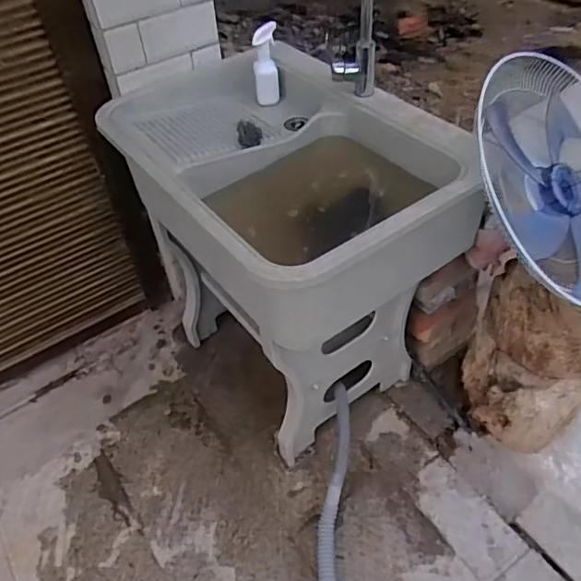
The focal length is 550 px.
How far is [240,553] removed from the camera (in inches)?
50.65

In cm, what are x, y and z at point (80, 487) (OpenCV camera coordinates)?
(-53.4, 50.1, 138.7)

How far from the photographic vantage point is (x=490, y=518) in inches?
51.60

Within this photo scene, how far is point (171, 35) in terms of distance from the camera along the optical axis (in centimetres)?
124.2

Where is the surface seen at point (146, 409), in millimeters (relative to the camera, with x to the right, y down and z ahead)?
(-408, 338, 1540)

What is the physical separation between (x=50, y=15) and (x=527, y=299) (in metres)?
1.140

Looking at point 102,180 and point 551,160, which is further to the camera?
point 102,180

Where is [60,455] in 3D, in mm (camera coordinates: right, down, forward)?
(-607, 434, 1438)

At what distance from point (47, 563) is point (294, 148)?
1.122 m

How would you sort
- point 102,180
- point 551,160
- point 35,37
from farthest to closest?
point 102,180, point 35,37, point 551,160

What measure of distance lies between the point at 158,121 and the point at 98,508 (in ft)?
3.114

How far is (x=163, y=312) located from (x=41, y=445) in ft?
1.731

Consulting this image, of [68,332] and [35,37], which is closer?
[35,37]

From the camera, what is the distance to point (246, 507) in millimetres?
1355

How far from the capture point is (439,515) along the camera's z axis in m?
1.314

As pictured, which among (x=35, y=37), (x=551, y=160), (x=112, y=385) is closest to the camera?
(x=551, y=160)

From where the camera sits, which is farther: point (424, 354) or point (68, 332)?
point (68, 332)

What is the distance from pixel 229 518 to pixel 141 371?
51.4 centimetres

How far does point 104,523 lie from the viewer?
1.332 m

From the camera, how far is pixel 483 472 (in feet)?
4.519

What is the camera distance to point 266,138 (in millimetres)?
1209

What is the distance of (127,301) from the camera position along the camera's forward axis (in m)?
1.693

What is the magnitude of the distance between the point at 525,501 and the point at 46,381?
132.7cm
